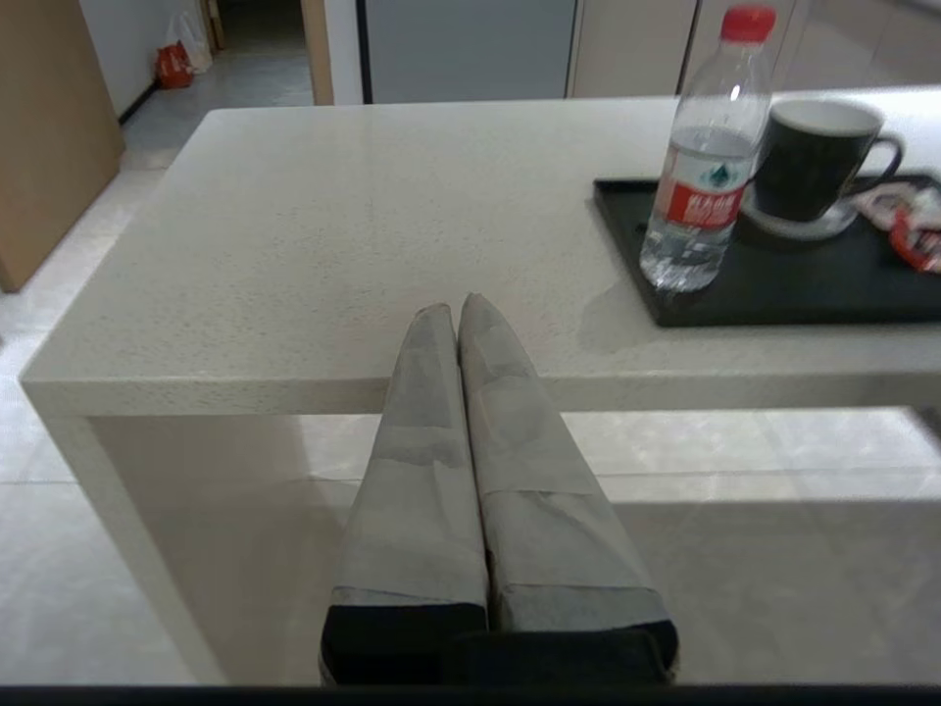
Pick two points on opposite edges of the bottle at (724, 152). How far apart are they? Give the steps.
Actual span ≈ 6.6 cm
Edge pixels: (669, 139), (759, 161)
Span in pixels = √((759 − 669)² + (161 − 139)²) = 93 px
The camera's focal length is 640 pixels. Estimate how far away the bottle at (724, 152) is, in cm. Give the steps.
Distance from the camera = focal length × actual span ÷ span in pixels = 640 × 6.6 ÷ 93 = 45.4 cm
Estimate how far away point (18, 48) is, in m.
2.208
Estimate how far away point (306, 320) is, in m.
0.534
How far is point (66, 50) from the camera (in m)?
2.543
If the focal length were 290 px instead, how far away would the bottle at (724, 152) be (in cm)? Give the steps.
Distance from the camera = focal length × actual span ÷ span in pixels = 290 × 6.6 ÷ 93 = 20.6 cm
